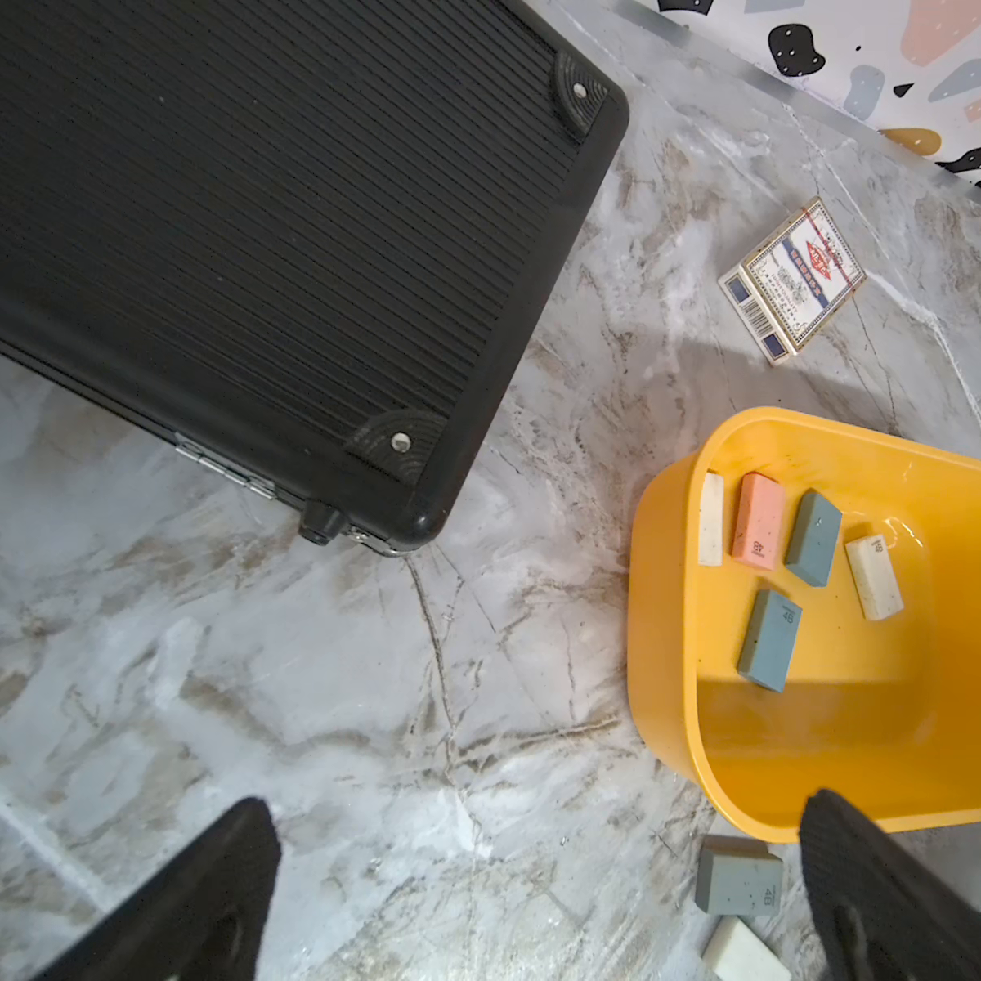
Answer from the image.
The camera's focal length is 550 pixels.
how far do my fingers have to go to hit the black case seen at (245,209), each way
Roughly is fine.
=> Left 9 cm, up 9 cm, forward 13 cm.
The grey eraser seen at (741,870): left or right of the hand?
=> Right.
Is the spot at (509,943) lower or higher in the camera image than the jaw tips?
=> Lower.
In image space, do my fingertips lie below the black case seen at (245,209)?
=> Yes.
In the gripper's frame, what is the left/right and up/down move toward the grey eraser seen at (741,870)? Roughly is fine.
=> Right 10 cm, down 18 cm.
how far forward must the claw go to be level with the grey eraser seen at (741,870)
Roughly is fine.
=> 10 cm.
